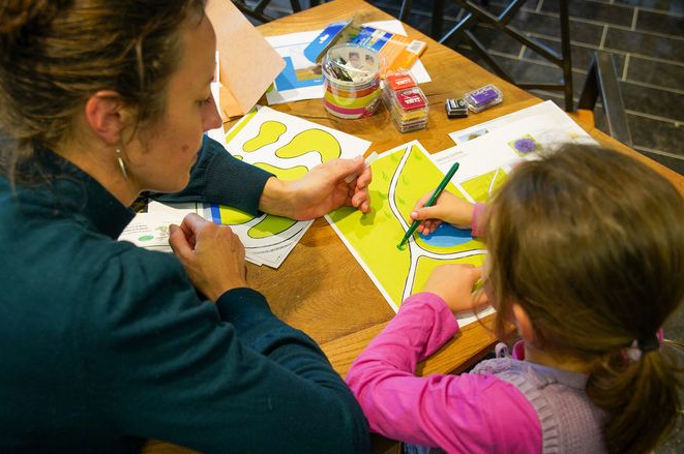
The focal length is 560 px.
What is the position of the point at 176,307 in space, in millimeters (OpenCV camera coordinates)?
(-195, 95, 663)

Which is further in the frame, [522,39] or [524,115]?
[522,39]

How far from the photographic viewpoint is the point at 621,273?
646mm

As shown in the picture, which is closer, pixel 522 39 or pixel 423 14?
pixel 522 39

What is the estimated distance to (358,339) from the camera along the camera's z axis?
0.90m

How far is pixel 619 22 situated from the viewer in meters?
3.03

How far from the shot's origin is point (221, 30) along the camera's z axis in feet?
4.20

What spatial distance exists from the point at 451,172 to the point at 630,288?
478 millimetres

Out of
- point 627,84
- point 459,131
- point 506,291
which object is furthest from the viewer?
point 627,84

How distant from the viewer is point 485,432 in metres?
0.75

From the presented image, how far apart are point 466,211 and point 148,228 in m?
0.59

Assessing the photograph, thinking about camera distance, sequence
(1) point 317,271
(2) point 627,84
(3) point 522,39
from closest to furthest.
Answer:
(1) point 317,271
(3) point 522,39
(2) point 627,84

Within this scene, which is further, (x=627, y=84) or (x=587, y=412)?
(x=627, y=84)

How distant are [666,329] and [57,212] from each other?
197 centimetres

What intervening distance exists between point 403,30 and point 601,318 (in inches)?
40.3

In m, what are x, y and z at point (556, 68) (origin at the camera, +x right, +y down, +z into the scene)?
(1.07, -0.79, 2.79)

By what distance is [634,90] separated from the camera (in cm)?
271

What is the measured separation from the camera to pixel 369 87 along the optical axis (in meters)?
1.21

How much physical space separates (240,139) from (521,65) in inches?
80.2

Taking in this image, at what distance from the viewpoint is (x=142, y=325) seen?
2.03 ft

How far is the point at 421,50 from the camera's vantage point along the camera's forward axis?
4.60ft

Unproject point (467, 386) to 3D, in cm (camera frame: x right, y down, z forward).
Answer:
(17, 22, 79)

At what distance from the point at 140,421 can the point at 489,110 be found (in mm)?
981
